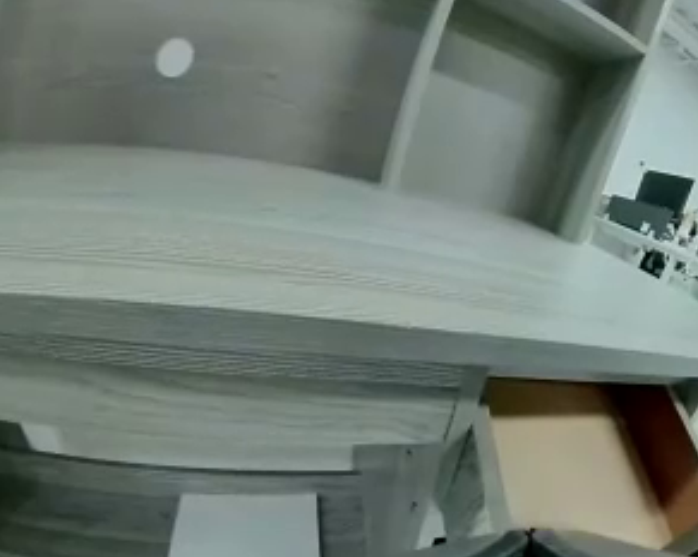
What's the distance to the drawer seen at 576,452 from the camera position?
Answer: Around 21 centimeters.
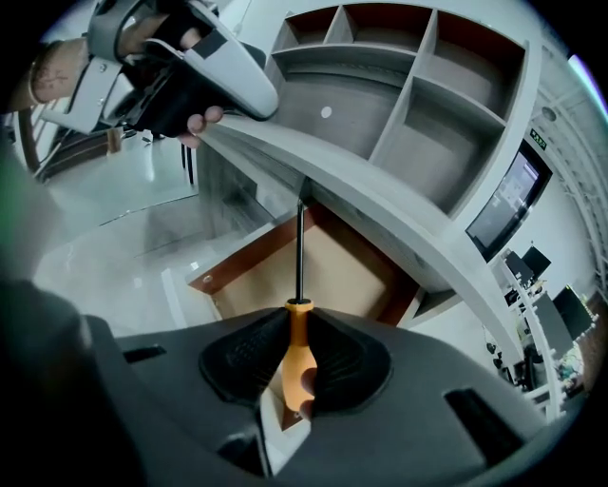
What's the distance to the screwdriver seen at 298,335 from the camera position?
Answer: Around 10 centimeters.
